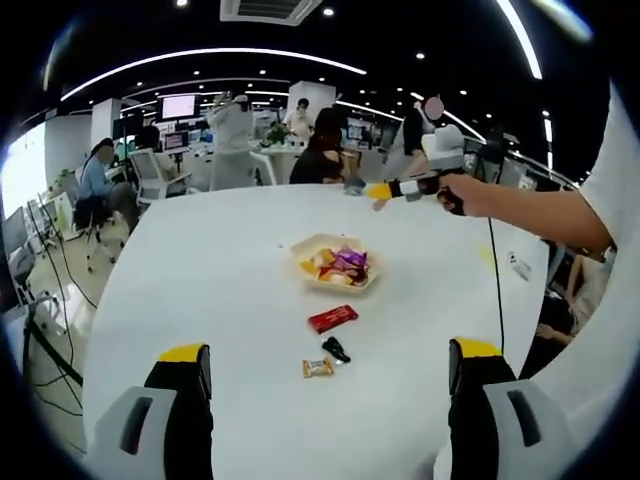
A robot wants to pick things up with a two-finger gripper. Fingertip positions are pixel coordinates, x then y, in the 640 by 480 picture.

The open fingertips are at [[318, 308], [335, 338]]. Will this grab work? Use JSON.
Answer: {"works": true}

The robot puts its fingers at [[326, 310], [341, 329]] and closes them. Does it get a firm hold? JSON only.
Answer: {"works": true}

